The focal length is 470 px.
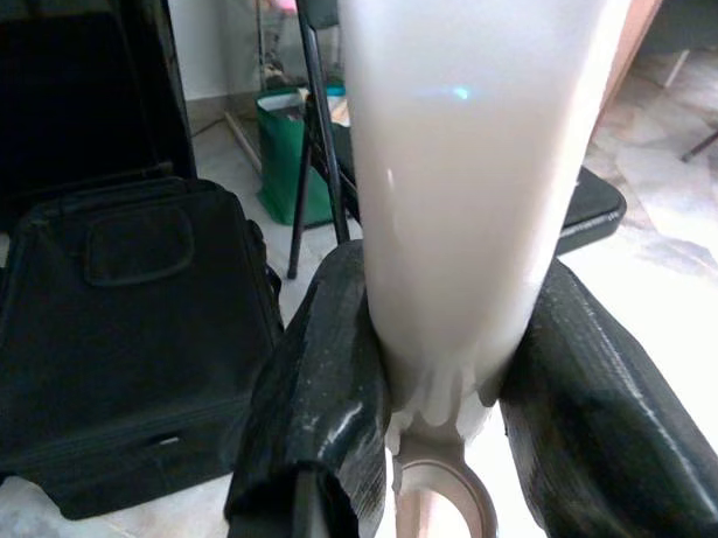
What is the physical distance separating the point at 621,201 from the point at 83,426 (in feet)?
2.58

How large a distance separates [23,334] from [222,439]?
0.29 m

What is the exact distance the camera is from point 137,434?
1.857 feet

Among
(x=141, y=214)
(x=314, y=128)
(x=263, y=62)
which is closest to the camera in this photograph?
(x=314, y=128)

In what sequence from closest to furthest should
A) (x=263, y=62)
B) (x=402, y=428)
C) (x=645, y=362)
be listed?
(x=645, y=362) < (x=402, y=428) < (x=263, y=62)

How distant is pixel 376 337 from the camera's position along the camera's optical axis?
2.55 inches

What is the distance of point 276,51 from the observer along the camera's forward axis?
3.934ft

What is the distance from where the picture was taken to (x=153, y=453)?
0.61 m

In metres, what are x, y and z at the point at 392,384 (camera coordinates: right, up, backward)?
(0.005, -0.017, -0.071)

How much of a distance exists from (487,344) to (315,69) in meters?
0.62

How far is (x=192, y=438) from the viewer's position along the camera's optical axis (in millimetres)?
618

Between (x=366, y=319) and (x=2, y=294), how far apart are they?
0.80 meters

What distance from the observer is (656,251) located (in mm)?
1236

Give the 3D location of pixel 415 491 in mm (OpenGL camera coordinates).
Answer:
(10, -39, -83)

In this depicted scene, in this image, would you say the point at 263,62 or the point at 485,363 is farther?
the point at 263,62

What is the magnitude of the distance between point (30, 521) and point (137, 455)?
254 mm

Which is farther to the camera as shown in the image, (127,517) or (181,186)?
(181,186)

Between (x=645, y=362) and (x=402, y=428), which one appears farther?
(x=402, y=428)

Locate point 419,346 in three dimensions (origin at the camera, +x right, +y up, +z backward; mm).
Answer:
(8, -10, -62)

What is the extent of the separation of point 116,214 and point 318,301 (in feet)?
2.85

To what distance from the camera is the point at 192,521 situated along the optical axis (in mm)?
713

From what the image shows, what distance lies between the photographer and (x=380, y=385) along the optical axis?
5.9 cm

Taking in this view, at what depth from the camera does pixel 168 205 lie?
84.3cm
